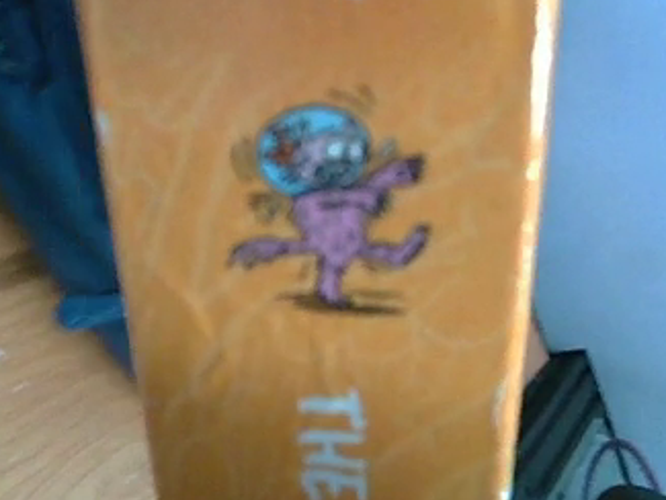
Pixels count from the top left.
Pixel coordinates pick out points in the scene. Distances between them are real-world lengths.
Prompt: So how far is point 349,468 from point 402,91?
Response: Point 402,91 lies at a distance from point 349,468 of about 0.030 meters.

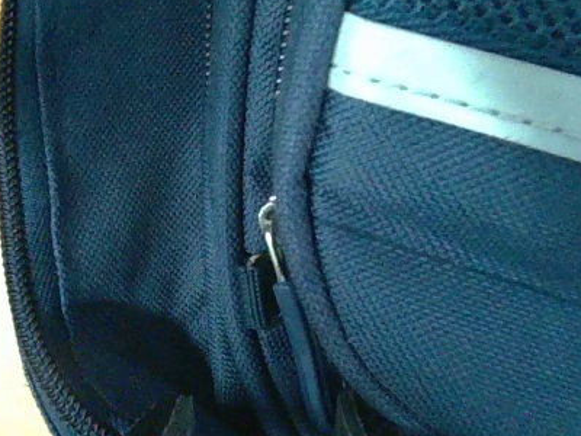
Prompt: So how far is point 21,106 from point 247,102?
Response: Point 247,102 lies at a distance from point 21,106 of about 0.042 meters.

